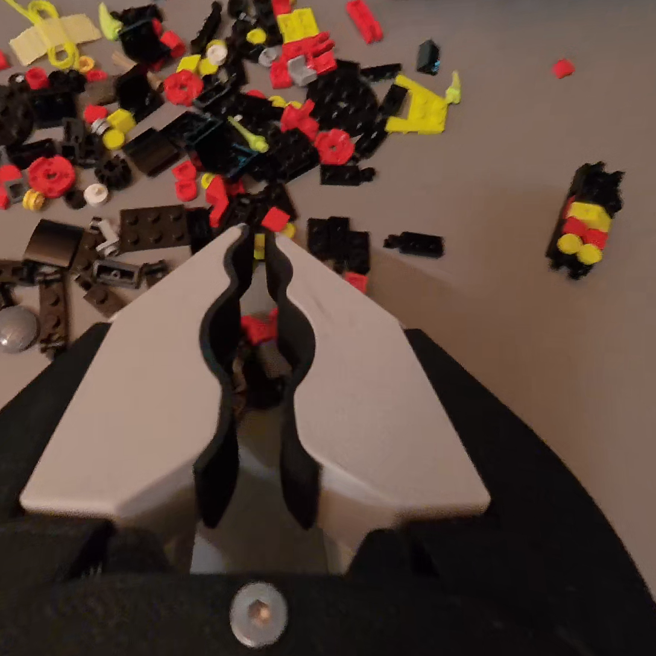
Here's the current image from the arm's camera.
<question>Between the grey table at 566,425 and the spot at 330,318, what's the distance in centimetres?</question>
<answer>12.8</answer>
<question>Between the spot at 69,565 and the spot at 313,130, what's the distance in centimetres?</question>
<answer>17.7</answer>
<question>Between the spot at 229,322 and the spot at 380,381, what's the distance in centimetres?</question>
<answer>3.5</answer>
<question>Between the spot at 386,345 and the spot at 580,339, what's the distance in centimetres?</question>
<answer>13.6</answer>
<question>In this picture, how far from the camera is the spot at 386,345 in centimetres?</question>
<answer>9.4</answer>
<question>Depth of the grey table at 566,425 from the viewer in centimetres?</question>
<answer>19.0</answer>
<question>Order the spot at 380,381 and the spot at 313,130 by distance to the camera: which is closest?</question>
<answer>spot at 380,381</answer>
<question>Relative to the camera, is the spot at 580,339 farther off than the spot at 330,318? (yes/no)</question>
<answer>Yes.</answer>
